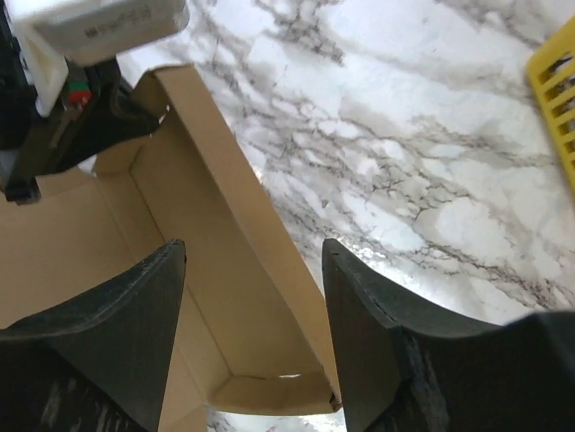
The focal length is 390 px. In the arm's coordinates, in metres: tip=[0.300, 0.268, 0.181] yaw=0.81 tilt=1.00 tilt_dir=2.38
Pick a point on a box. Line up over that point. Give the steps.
Box: at (253, 352)
Spot straight below the gripper: (257, 246)
Error right in the picture ≈ -0.007 m
Error up in the picture ≈ -0.076 m
Picture right, in the arm's axes = (cos(yaw), sin(yaw)) = (cos(0.81), sin(0.81)) = (0.689, 0.724)
Picture up, in the arm's axes = (-sin(yaw), cos(yaw)) = (-0.724, 0.689)
Move = error right * picture right + error up * picture up = -0.007 * (0.689, 0.724) + (-0.076) * (-0.724, 0.689) = (0.050, -0.057) m
Target = tip + move = (0.300, 0.268) + (0.050, -0.057) = (0.350, 0.211) m
Distance to move = sqrt(0.050^2 + (-0.057)^2) = 0.076 m
Lined up before moving (within 0.02 m)? 0.076 >= 0.02, so no
